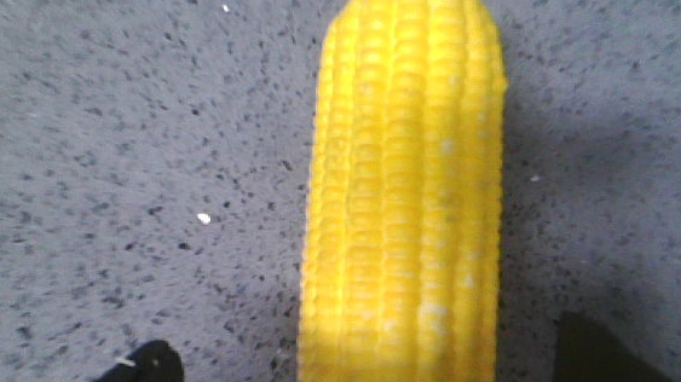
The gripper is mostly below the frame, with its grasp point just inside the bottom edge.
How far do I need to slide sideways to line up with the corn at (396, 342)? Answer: 0.4 cm to the right
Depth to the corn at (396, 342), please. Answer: 12.7 cm
